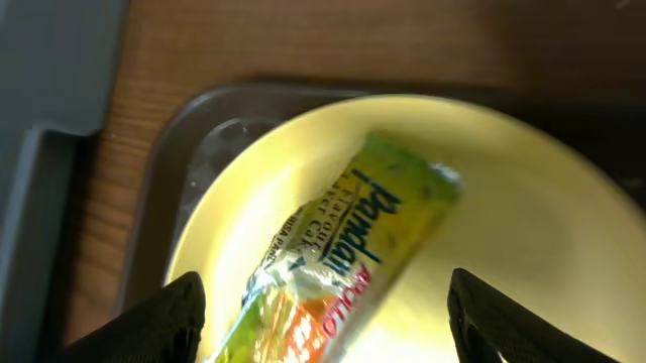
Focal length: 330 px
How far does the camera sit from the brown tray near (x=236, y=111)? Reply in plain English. In camera coordinates, the brown tray near (x=236, y=111) has a depth of 17.0 cm.
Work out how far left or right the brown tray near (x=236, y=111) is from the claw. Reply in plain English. Measured sideways from the fingers, the position of the brown tray near (x=236, y=111) is 4.4 cm left.
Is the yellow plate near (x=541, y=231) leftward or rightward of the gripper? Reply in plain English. In the photo, the yellow plate near (x=541, y=231) is found to the right of the gripper.
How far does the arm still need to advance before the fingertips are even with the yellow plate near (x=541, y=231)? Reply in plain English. Measured along the approach axis, the fingertips are short of the yellow plate near (x=541, y=231) by 2.9 cm.
